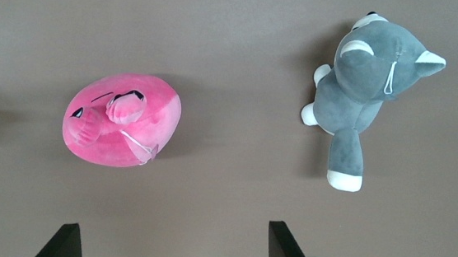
Prompt: Looking at the image, does the pink toy at (122, 119) sit to the right of the end effector?
A) Yes
B) No
Response: B

Prompt: fingertips to the pink toy at (122, 119), forward component along the tool axis only?
A) 24 cm
B) 88 cm
C) 12 cm
D) 46 cm
Response: A

